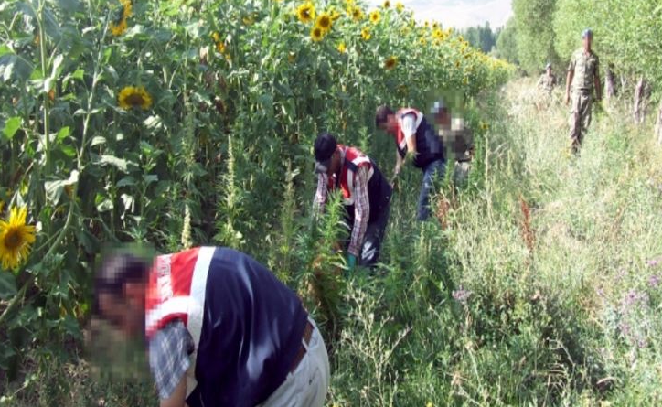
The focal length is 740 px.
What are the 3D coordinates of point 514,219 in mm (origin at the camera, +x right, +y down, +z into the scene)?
(1466, 124, 5902)

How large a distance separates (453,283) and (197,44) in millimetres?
2407

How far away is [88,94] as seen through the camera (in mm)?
3727

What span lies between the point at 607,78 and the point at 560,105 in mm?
2100

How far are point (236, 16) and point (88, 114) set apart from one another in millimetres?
2602

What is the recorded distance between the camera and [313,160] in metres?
5.94

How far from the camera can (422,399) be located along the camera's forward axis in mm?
3554

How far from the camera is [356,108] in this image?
7.93 metres

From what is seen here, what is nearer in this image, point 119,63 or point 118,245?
point 118,245

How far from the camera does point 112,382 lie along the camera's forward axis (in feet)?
8.89

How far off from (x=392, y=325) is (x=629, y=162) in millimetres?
4418

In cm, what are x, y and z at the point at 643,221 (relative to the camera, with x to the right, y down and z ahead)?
(223, 13, 526)

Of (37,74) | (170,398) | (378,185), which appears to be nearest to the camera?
(170,398)

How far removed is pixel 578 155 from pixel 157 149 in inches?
272

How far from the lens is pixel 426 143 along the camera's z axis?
22.0 feet

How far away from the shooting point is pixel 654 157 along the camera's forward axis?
26.5ft

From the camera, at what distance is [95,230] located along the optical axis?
172 inches

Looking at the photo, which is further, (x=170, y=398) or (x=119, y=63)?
(x=119, y=63)

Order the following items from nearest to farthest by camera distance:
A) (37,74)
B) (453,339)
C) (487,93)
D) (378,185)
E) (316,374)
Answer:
(316,374), (37,74), (453,339), (378,185), (487,93)

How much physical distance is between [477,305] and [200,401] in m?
2.05

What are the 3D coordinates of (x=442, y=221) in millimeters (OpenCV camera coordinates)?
(863, 142, 5727)

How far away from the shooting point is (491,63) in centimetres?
2849

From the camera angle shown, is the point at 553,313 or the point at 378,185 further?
the point at 378,185
